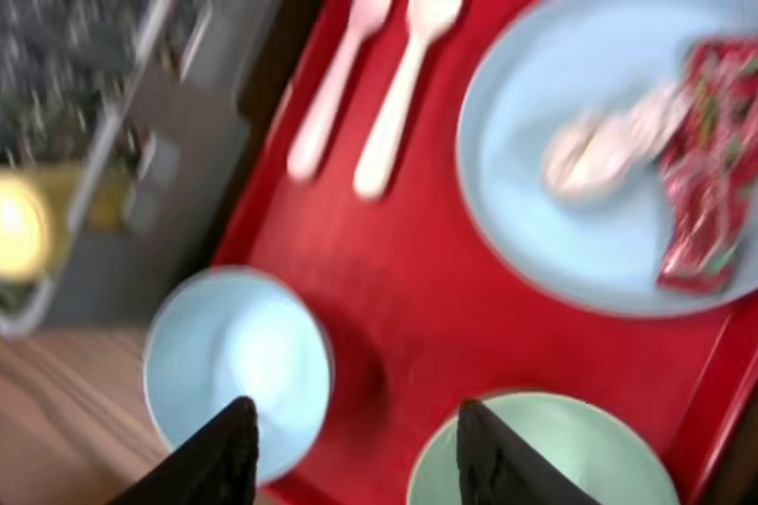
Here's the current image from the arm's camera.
vertical offset of the plate at (587, 51) from the tool axis in the gripper frame? Tell me briefly. Shift 6.8 cm up to line up.
vertical offset of the white utensil at (383, 149) from the tool axis in the gripper frame? Tell me briefly. Shift 1.0 cm up to line up.
How much do the fingers need to go left or right to get in line with the white utensil at (383, 149)? Tell me briefly. Approximately 1.6 cm right.
Which of the bowl at (237, 344) and the red tray at (449, 334) sits nearer to my fingertips? Tell me briefly. Should be the red tray.
how much to nudge the hand left or right for the plate at (587, 51)
Tell me briefly. About 13.2 cm right.
